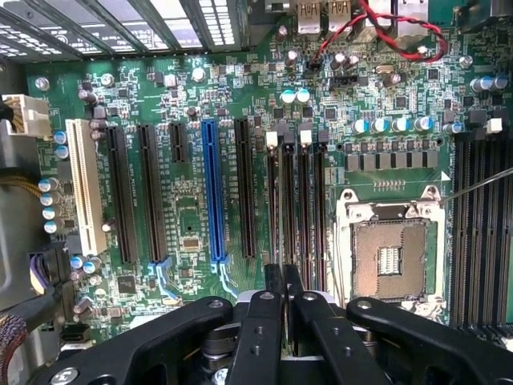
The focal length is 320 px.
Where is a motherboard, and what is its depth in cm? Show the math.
Pixel: (198, 170)
Opposite edges: (44, 187), (454, 166)
Size in the image = sqrt((454 - 44)**2 + (187 - 166)**2) = 411 px
True size ~ 26.8 cm
Distance = focal length * true size / size in the image = 320 * 26.8 / 411 = 20.9 cm
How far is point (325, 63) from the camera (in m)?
0.199
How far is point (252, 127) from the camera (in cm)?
20.4
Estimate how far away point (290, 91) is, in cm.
19.4
